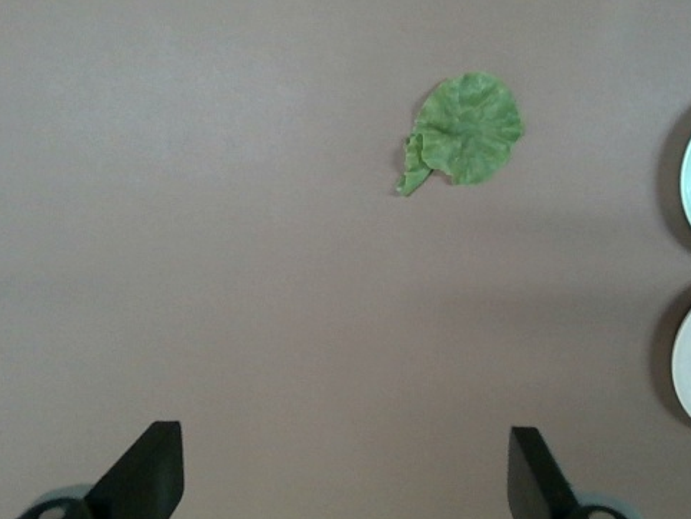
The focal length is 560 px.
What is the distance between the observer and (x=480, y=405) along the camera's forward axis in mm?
629

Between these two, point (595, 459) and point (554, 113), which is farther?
point (595, 459)

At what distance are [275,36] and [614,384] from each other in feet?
1.74

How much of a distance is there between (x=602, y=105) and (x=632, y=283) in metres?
0.20

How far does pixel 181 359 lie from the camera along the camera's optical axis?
641 millimetres

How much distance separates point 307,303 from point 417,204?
6.41 inches

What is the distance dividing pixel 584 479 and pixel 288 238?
0.44 meters

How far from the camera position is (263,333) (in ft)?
2.07

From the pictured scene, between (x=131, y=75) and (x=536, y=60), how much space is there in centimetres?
42.2

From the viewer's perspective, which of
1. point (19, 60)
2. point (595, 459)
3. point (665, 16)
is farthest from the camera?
point (595, 459)

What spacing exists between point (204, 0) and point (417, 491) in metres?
0.59

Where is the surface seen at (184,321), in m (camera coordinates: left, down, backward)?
(0.179, 0.069, -0.633)

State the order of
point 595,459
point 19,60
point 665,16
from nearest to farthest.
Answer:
point 665,16, point 19,60, point 595,459

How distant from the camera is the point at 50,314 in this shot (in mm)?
641

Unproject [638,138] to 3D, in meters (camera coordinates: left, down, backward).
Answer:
(-0.311, -0.128, -0.564)

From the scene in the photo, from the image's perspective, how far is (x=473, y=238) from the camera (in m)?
0.59

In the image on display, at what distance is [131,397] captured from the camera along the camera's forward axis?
2.144 ft

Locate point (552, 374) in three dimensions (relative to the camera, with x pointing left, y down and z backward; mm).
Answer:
(-235, 131, -617)

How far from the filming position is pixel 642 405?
0.62 metres

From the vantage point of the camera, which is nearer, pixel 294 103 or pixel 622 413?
pixel 294 103

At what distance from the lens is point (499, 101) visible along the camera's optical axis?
55.9cm

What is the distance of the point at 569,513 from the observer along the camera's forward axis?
0.365 ft
